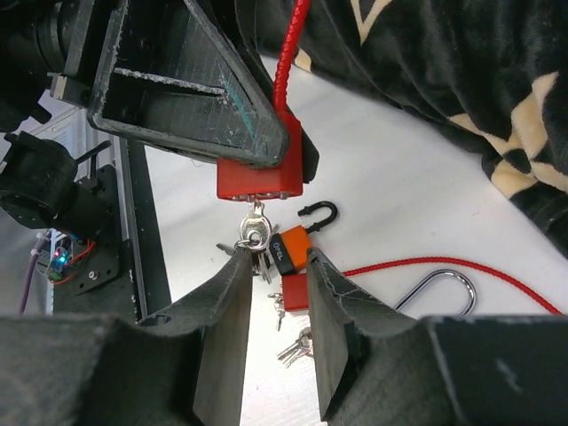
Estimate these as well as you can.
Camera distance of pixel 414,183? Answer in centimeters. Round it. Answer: 36 centimeters.
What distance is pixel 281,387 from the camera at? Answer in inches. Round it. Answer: 12 inches.
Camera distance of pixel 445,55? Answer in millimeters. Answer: 283 millimeters.
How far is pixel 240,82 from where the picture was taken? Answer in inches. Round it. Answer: 5 inches.
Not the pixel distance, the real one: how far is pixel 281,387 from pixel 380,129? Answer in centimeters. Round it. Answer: 30 centimeters.
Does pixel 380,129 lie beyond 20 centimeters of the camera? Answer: Yep.
